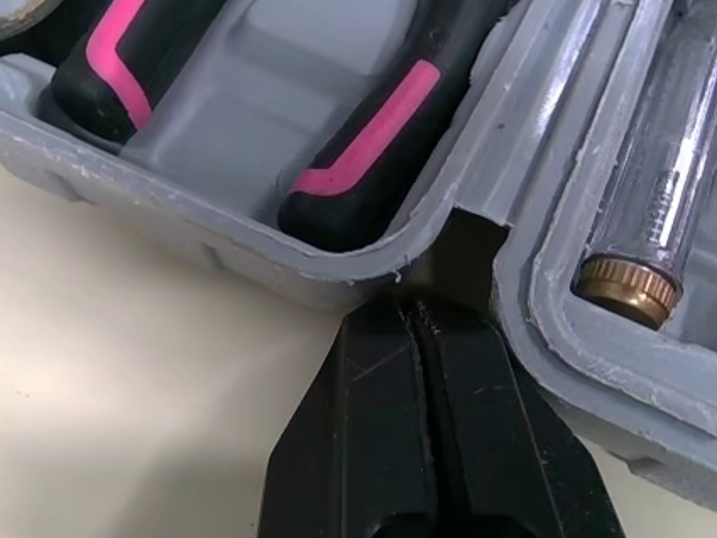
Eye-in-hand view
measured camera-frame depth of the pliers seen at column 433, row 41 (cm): 9.8
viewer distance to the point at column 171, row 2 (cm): 10.0
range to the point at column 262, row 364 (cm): 9.5
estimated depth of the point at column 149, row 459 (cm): 9.2
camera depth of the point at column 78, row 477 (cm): 9.1
